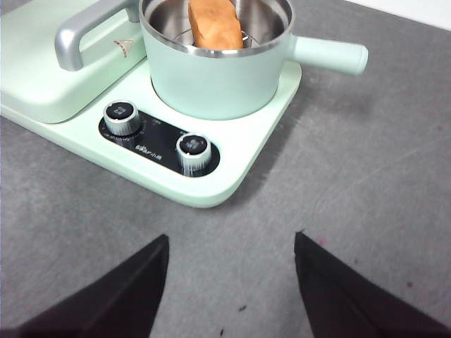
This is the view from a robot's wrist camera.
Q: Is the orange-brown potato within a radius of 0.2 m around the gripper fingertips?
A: No
